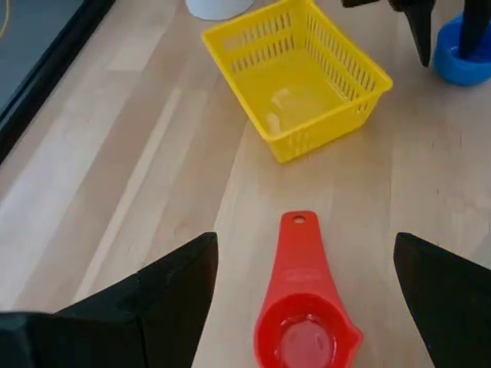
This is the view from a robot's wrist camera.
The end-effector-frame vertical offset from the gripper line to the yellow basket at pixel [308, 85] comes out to 3.8 centimetres up.
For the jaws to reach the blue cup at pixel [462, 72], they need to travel 16.3 centimetres to the right, 5.2 centimetres up and 22.4 centimetres forward.
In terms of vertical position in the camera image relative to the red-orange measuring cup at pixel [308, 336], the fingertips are further up.
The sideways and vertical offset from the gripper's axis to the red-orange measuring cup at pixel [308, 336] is 1.3 centimetres to the right and 11.3 centimetres down.
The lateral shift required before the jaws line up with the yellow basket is 2.5 centimetres to the right.
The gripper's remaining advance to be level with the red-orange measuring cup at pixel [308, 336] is 7.7 centimetres.
